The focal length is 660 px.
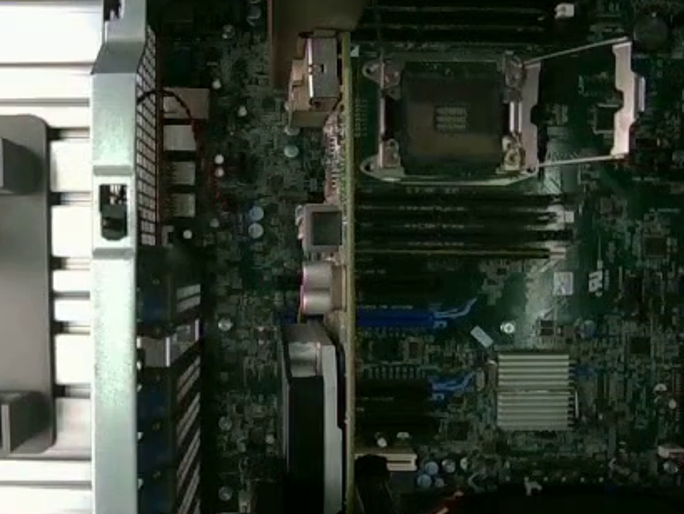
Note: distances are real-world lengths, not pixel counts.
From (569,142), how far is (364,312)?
0.509 ft

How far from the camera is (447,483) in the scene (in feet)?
1.269

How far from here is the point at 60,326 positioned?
39.2cm

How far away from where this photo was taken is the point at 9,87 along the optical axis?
38.9 cm

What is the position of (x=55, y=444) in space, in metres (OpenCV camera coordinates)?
(-0.178, 0.117, 0.391)

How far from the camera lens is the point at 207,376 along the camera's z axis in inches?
14.89

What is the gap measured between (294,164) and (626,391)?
236 millimetres

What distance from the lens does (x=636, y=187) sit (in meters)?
0.400

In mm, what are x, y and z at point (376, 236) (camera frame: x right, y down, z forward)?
(19, -12, 385)

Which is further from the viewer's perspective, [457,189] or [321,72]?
[457,189]

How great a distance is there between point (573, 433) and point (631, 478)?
4.0 cm

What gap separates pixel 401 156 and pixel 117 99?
0.194 metres

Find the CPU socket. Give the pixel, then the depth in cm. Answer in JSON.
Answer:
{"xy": [442, 112], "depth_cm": 38.8}

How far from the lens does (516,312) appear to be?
1.288 feet

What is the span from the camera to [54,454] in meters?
0.390

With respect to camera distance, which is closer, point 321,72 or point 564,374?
point 321,72

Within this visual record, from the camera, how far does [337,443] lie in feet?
0.452

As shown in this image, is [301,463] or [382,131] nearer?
[301,463]

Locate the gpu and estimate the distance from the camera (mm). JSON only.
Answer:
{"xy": [322, 423], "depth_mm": 138}
